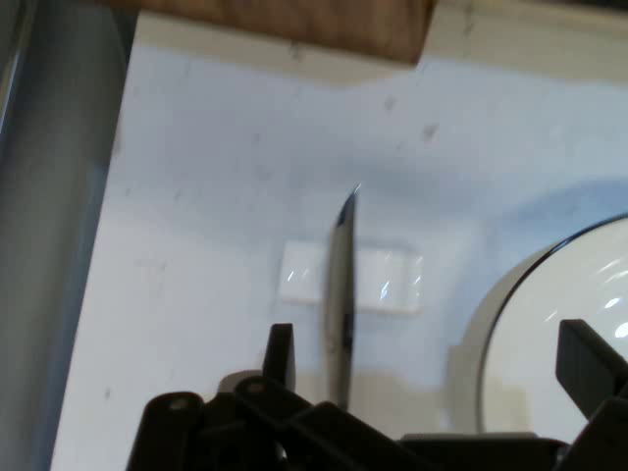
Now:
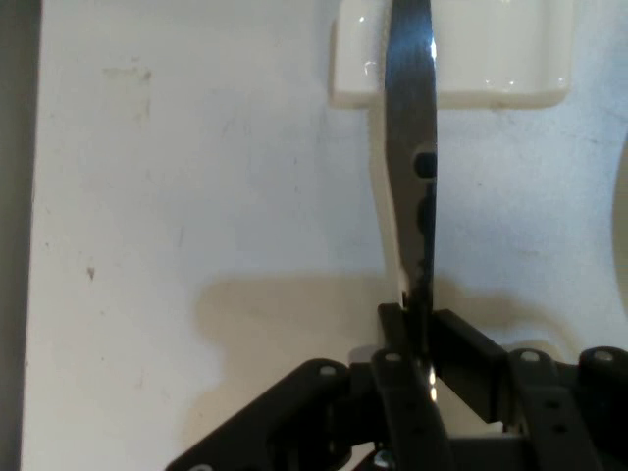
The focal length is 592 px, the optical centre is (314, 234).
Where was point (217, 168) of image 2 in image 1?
[201, 332]
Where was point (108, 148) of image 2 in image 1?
[132, 311]
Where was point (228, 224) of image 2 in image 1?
[204, 370]
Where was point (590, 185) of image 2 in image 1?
[436, 371]
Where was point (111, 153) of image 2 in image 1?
[133, 314]
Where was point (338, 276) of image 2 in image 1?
hidden
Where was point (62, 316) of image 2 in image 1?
[84, 424]
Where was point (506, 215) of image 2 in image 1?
[383, 385]
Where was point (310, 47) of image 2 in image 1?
[269, 261]
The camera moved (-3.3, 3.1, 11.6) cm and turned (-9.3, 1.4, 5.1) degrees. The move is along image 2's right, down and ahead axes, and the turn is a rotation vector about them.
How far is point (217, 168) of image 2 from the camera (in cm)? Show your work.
Match in image 1: (201, 332)
Lens distortion: small
Corrected for the turn = (201, 332) rotated by (9.3, -1.4, -5.1) degrees = (193, 246)
Parallax in y = 246 - 168 = 78 px
Pixels from centre = 246 - 234 = 12 px
Depth = (focal length * move down - pixels from centre * move ahead) / parallax = (592 * 3.1 - 12 * 11.6) / 78 = (1835.2 - 139.2) / 78 = 1696 / 78 = 21.7 cm
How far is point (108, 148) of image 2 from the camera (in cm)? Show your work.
Match in image 1: (132, 311)
Lens distortion: small
Corrected for the turn = (132, 311) rotated by (9.3, -1.4, -5.1) degrees = (121, 231)
Parallax in y = 231 - 148 = 83 px
Pixels from centre = 231 - 234 = -3 px
Depth = (focal length * move down - pixels from centre * move ahead) / parallax = (592 * 3.1 - (-3) * 11.6) / 83 = (1835.2 - (-34.8)) / 83 = 1870 / 83 = 22.5 cm
